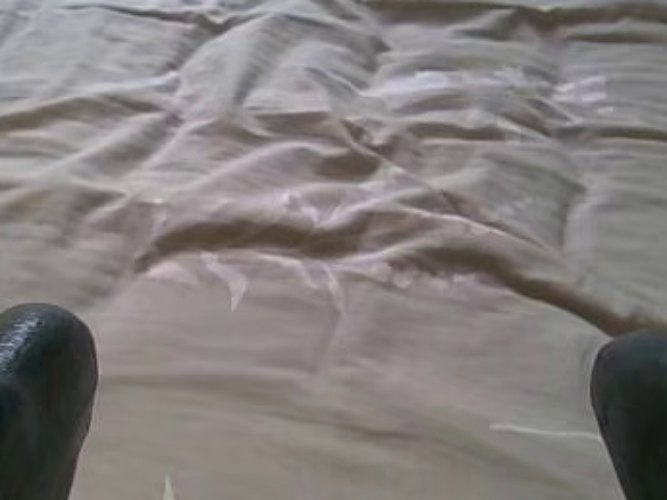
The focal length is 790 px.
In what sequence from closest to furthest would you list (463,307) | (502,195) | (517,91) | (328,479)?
(328,479), (463,307), (502,195), (517,91)

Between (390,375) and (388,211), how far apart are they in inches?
5.05

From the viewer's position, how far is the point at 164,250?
0.45 meters

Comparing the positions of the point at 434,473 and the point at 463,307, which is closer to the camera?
the point at 434,473

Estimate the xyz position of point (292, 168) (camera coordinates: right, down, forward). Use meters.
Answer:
(-0.029, -0.052, 0.515)

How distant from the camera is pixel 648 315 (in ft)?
1.48

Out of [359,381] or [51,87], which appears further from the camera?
[51,87]

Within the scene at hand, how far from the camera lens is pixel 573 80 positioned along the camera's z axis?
0.64m

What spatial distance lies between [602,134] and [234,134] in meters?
0.27

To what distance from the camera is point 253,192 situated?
0.49 m

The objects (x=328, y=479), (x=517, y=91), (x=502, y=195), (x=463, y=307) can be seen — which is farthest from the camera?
(x=517, y=91)

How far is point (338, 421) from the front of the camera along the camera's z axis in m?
0.37

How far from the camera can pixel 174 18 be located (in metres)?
0.65

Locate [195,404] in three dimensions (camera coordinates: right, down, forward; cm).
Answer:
(-6.9, 7.6, 37.4)

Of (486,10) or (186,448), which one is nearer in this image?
(186,448)

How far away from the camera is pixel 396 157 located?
535mm

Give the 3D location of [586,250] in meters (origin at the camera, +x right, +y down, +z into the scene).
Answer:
(0.157, 0.001, 0.494)

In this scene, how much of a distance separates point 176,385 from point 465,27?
16.99 inches

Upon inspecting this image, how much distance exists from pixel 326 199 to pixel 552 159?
0.571 feet

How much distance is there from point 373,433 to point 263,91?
299mm

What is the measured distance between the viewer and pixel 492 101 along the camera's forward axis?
602mm

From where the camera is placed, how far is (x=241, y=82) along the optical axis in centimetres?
58.4

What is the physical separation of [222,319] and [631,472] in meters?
0.34
